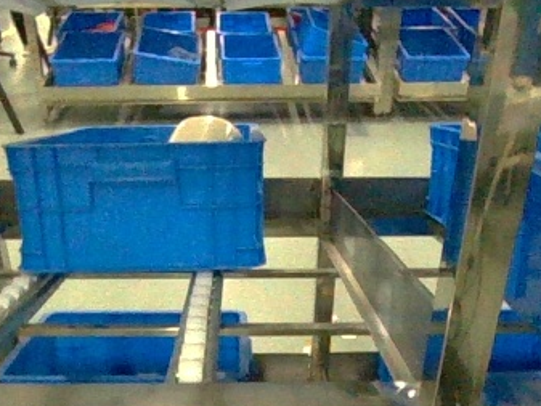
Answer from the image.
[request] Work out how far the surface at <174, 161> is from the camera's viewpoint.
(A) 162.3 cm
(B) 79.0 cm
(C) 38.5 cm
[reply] B
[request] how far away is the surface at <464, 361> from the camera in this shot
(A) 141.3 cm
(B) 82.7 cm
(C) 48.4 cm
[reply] C
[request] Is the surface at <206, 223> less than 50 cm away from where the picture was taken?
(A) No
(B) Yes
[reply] A
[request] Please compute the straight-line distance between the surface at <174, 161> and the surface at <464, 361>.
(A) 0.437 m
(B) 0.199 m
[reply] A
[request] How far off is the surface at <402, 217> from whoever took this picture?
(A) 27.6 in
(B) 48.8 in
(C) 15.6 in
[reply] B
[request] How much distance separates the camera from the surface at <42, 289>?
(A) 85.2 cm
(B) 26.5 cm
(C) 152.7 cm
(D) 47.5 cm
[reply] A
